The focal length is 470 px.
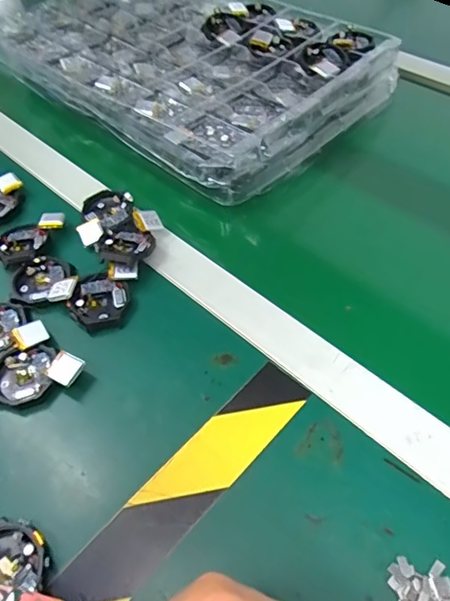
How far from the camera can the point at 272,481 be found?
12.18 inches

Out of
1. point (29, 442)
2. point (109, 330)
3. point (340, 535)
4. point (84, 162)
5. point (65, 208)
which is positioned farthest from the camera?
point (84, 162)

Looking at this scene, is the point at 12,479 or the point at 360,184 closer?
the point at 12,479

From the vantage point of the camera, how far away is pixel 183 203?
1.823ft

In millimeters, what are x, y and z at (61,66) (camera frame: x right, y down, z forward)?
(-200, -286, 558)

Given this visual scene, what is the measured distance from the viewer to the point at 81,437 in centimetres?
33.1

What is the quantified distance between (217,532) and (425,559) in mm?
120

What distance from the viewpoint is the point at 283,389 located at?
1.137ft

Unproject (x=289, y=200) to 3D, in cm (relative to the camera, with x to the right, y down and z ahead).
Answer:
(7.9, -12.2, 57.5)

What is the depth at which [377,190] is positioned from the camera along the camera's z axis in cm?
63.8

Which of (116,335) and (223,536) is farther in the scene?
(116,335)

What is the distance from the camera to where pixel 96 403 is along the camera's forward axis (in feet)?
1.147

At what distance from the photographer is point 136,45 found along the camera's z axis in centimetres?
58.4

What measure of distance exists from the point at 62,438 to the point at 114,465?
0.043m

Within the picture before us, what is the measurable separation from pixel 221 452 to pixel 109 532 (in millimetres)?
83

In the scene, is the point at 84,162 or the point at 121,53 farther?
the point at 84,162

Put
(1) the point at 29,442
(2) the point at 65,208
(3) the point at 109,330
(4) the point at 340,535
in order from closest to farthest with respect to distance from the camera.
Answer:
(4) the point at 340,535, (1) the point at 29,442, (3) the point at 109,330, (2) the point at 65,208

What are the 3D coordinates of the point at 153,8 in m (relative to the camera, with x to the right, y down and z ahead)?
(-0.105, -0.431, 0.675)

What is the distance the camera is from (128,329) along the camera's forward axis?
0.382m

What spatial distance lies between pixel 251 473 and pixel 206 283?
0.163 m

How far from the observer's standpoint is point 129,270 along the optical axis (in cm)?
40.0

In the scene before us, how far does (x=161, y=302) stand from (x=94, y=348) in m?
0.065

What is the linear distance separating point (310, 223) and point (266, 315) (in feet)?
0.825
